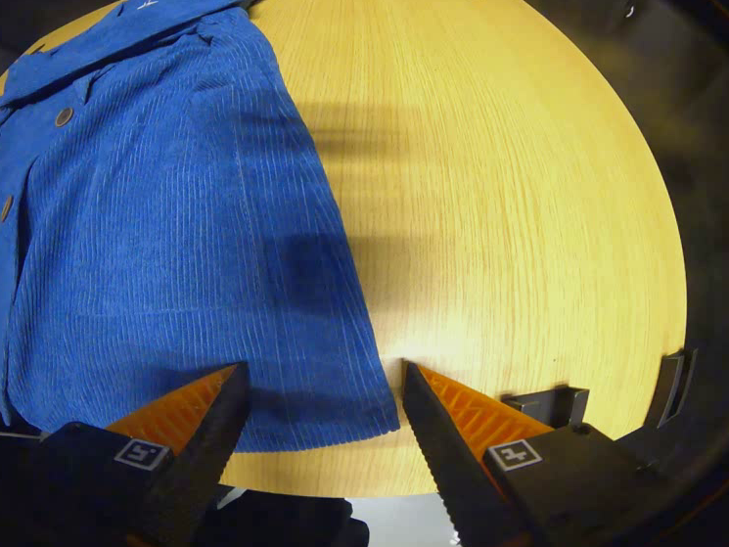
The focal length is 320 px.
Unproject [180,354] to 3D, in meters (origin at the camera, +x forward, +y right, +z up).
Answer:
(0.136, -0.093, -0.049)

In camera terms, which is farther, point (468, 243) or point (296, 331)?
point (468, 243)

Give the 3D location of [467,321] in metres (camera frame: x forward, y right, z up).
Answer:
(0.161, 0.056, -0.029)

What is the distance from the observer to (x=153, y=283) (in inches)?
5.50

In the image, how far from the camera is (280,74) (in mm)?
174

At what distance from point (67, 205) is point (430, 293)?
23.5 cm

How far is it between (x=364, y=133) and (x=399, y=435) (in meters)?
0.200

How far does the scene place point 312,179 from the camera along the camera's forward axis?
16.3 cm

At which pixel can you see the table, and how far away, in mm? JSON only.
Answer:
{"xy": [501, 194], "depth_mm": 180}

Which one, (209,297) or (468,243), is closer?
(209,297)

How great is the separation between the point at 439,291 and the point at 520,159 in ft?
0.418

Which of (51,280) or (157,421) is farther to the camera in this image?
(51,280)

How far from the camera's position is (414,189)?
0.172 metres

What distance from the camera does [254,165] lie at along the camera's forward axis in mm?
158

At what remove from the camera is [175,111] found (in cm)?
15.4

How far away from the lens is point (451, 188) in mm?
175

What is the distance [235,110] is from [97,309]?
0.545ft

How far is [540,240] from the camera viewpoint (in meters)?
0.179
